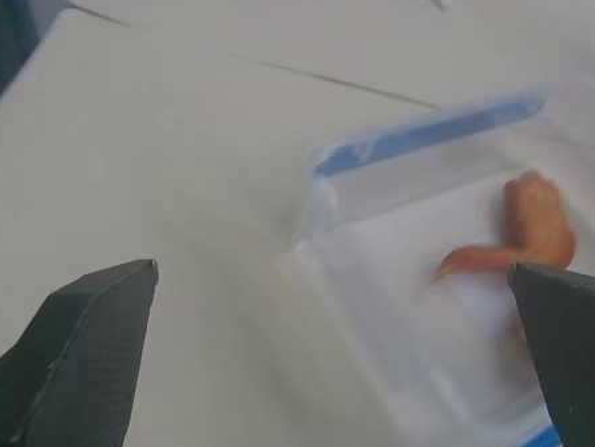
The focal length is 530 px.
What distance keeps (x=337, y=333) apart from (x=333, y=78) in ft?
0.57

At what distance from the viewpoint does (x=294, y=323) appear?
22.0cm

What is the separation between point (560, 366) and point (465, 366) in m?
0.14

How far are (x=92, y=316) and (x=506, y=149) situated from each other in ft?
0.91

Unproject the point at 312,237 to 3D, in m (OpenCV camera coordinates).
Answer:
(0.007, 0.007, 0.245)

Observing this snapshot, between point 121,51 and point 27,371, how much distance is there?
290mm

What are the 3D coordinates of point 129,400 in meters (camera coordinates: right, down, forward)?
(-0.027, 0.029, 0.084)

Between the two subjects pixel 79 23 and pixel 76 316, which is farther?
pixel 79 23

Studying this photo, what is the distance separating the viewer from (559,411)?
0.272 feet

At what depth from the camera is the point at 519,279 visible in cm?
9.9

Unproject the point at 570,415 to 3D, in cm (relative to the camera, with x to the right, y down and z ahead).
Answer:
(4.2, 3.0, 7.9)

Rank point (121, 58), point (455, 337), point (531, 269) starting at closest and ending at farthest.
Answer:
point (531, 269) < point (455, 337) < point (121, 58)

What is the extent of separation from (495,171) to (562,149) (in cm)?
5.8

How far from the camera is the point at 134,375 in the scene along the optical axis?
0.09 m

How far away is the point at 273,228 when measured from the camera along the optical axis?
0.808 ft

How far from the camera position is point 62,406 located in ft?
0.21

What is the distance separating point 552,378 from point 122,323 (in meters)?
0.07

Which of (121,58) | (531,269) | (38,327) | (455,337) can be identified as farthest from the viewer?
(121,58)

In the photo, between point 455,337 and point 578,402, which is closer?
point 578,402

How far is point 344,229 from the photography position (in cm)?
25.2

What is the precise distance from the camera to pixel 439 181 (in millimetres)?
278

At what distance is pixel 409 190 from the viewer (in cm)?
27.0

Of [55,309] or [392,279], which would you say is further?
[392,279]
